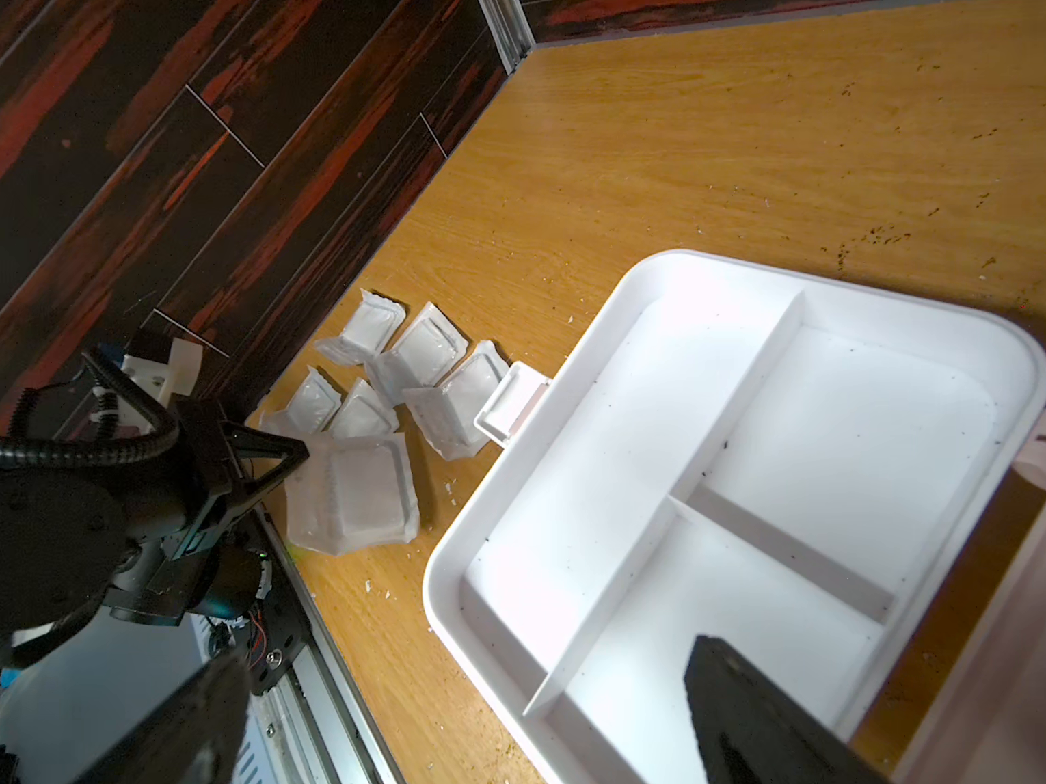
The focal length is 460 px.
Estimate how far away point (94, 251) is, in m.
0.55
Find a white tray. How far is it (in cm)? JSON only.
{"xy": [742, 481], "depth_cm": 19.5}
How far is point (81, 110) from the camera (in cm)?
49.9
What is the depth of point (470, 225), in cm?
58.2
